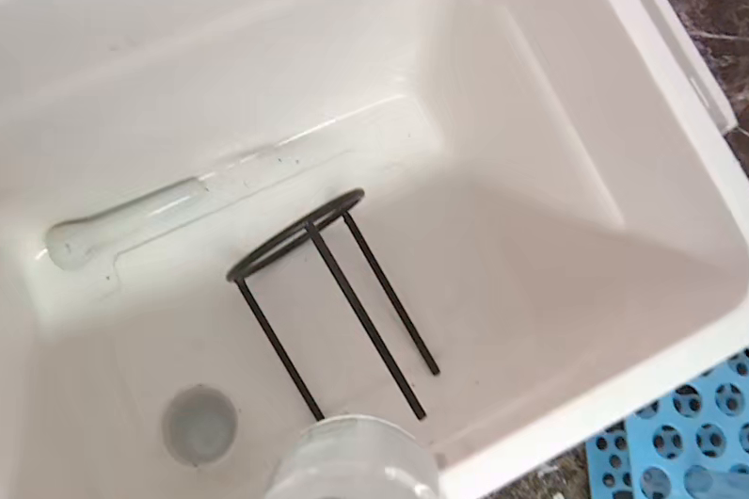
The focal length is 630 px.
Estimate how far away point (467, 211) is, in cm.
41.1
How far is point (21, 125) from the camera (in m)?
0.296
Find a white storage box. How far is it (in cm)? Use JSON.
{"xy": [662, 127], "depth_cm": 25.2}
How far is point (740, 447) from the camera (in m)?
0.334
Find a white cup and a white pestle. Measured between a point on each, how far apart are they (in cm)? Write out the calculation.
White cup: pixel (200, 422), depth ≈ 33.1 cm
White pestle: pixel (126, 224), depth ≈ 39.1 cm
Difference across the image ≈ 11.8 cm
Depth difference = 39.1 - 33.1 = 6.0 cm
Distance = √(difference across the image² + depth difference²) = √(11.8² + 6.0²) = 13.2 cm
